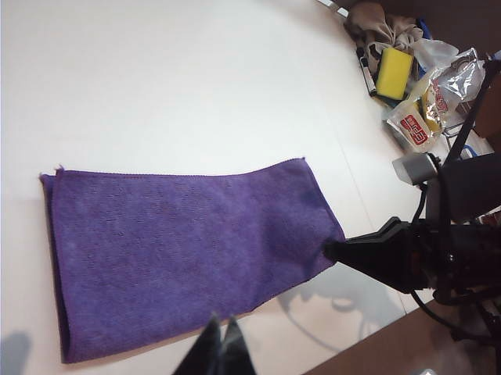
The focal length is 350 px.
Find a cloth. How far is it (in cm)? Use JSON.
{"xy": [376, 30], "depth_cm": 84.9}
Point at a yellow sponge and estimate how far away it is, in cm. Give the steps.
Position in the image: (395, 62)
Endpoints: (388, 97), (398, 51)
Size in the image = sqrt((398 - 388)^2 + (97 - 51)^2) = 47 px
True size ≈ 10.6 cm
Depth = focal length * true size / size in the image = 350 * 10.6 / 47 = 78.9 cm
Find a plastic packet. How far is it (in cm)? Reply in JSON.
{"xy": [419, 117], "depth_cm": 77.4}
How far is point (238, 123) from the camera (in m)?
0.476
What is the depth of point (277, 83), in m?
0.583
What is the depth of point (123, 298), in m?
0.279
